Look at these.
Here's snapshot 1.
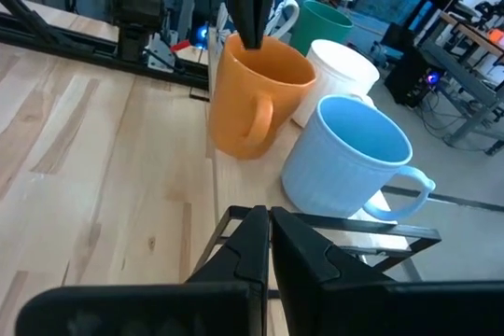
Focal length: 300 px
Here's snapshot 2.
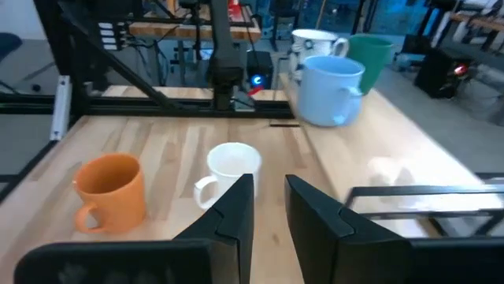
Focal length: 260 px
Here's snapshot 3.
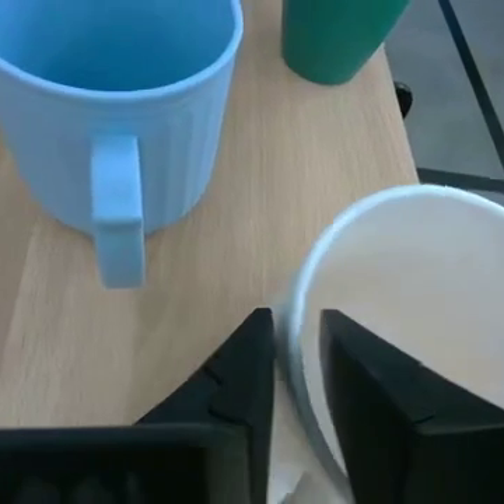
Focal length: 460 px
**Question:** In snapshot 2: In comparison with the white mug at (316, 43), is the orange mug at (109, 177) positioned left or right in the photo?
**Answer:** Left.

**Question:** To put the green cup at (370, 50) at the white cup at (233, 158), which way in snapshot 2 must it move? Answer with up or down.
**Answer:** Down.

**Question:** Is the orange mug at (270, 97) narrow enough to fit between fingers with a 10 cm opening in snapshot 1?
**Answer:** Yes.

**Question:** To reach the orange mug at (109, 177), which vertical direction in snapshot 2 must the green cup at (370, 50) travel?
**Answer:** Down.

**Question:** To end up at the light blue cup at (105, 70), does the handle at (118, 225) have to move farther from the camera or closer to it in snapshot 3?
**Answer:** Farther.

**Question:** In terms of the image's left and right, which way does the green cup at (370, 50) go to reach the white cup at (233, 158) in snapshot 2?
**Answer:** Left.

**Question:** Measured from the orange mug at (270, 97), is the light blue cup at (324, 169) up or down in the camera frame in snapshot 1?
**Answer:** Down.

